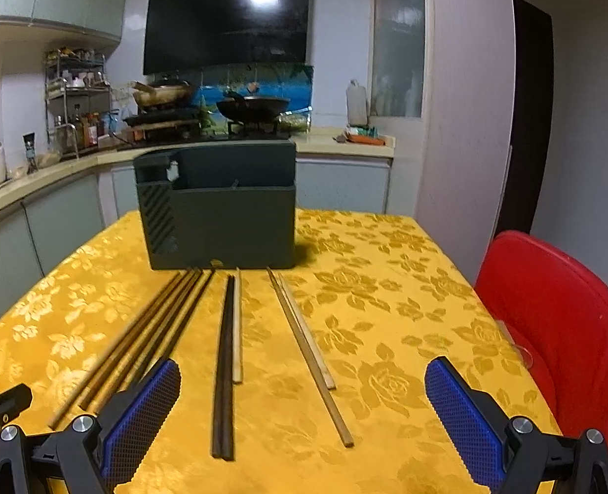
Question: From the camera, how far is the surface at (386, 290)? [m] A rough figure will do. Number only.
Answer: 0.37

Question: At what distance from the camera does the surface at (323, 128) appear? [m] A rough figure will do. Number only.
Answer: 1.53

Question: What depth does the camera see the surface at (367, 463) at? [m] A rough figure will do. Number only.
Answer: 0.17

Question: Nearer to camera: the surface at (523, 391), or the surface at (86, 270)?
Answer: surface at (523, 391)

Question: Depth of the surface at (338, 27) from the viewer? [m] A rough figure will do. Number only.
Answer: 1.29

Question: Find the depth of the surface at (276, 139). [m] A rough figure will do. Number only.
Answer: 1.14

